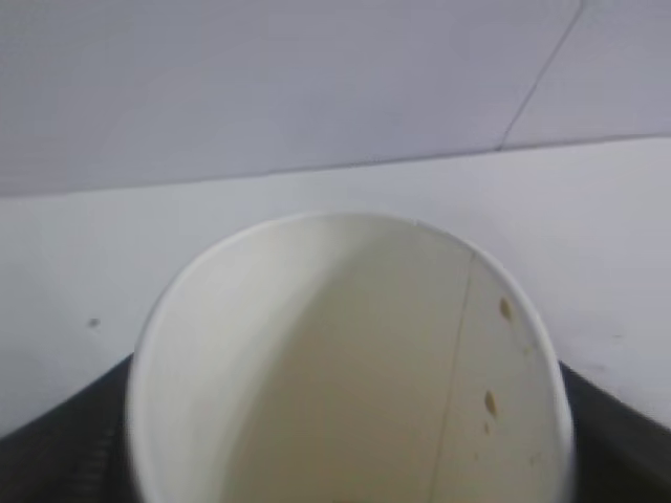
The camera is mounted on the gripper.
Question: Which one is closer up, the surface at <277, 104> or the surface at <495, 475>?
Answer: The surface at <495, 475>

Question: Which one is closer up, the surface at <643, 234> or the surface at <156, 144>?
Answer: The surface at <156, 144>

Question: Which one is closer up, the surface at <49, 125> or the surface at <545, 41>?
Answer: The surface at <49, 125>

Question: Give me the depth of the surface at <246, 165>. Answer in inches.
Answer: 16 in

Question: If I drew a straight line from the surface at <277, 104> to the surface at <643, 234>, how long would it be, in inches?
Answer: 13 in

